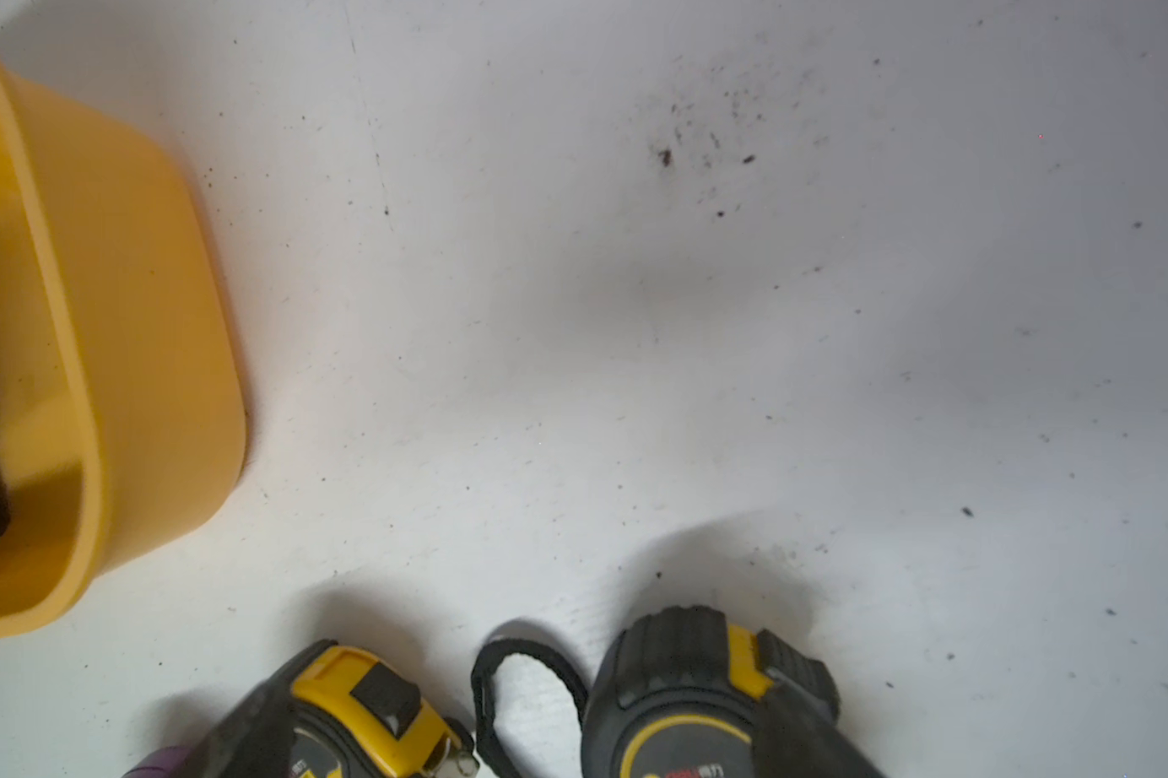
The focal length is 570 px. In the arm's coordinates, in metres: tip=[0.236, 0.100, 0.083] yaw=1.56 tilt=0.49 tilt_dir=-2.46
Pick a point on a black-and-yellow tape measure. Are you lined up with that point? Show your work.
Black-and-yellow tape measure: pixel (684, 678)
Going straight down, the gripper lands at: (600, 548)
Gap right in the picture ≈ 0.025 m
Gap up in the picture ≈ -0.014 m
Picture right, in the arm's axes = (cos(yaw), sin(yaw)) = (cos(1.56), sin(1.56)) = (0.011, 1.000)
Picture up, in the arm's axes = (-sin(yaw), cos(yaw)) = (-1.000, 0.011)
Move = gap right × picture right + gap up × picture up = 0.025 × (0.011, 1.000) + (-0.014) × (-1.000, 0.011) = (0.014, 0.025) m
New position = tip + move = (0.236, 0.100) + (0.014, 0.025) = (0.250, 0.125) m
Distance to move = √(0.014² + 0.025²) = 0.029 m
Lined up (within 0.02 m)? 0.029 ≥ 0.02, so no
